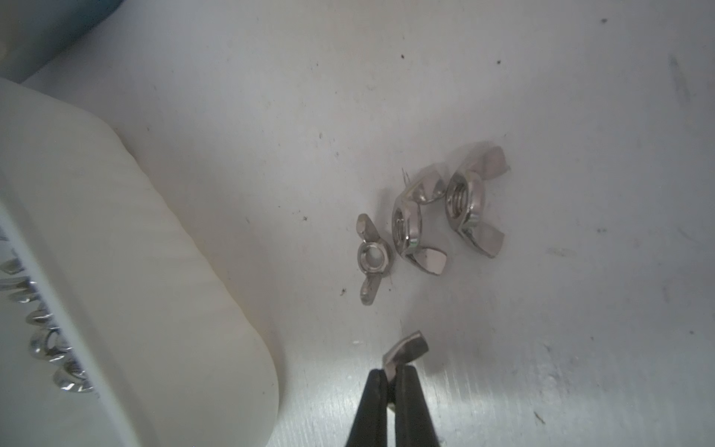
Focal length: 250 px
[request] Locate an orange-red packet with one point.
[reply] I can't find the orange-red packet in this picture.
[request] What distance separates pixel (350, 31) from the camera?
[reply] 4.4 inches, roughly.
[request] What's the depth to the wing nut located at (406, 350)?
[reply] Roughly 4.0 inches.
